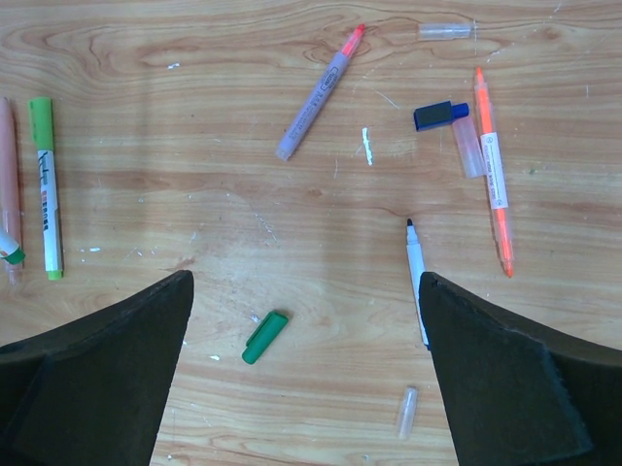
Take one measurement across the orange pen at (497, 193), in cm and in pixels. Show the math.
Physical span: about 13.9 cm
Edges: (478, 67), (510, 277)
Span in pixels = sqrt((510 - 478)^2 + (277 - 67)^2) = 212 px
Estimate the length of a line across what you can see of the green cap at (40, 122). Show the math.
Physical span: about 4.0 cm
Edges: (40, 97), (42, 149)
Span in pixels = sqrt((42 - 40)^2 + (149 - 97)^2) = 52 px
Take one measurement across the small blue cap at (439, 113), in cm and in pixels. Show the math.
Physical span: about 3.5 cm
Edges: (414, 120), (468, 107)
Span in pixels = sqrt((468 - 414)^2 + (120 - 107)^2) = 56 px
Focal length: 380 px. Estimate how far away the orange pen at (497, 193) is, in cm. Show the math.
Distance = focal length * physical span / span in pixels = 380 * 13.9 / 212 = 24.9 cm
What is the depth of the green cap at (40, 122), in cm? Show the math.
Distance = focal length * physical span / span in pixels = 380 * 4.0 / 52 = 29.2 cm
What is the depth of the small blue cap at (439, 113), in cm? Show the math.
Distance = focal length * physical span / span in pixels = 380 * 3.5 / 56 = 23.8 cm
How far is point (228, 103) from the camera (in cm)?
27.3
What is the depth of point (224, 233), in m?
0.275
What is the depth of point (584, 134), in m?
0.239
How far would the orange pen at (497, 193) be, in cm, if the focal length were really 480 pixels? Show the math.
Distance = focal length * physical span / span in pixels = 480 * 13.9 / 212 = 31.5 cm
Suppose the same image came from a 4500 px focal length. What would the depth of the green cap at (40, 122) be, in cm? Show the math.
Distance = focal length * physical span / span in pixels = 4500 * 4.0 / 52 = 346.2 cm
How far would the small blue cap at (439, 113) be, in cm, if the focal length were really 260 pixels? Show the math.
Distance = focal length * physical span / span in pixels = 260 * 3.5 / 56 = 16.2 cm
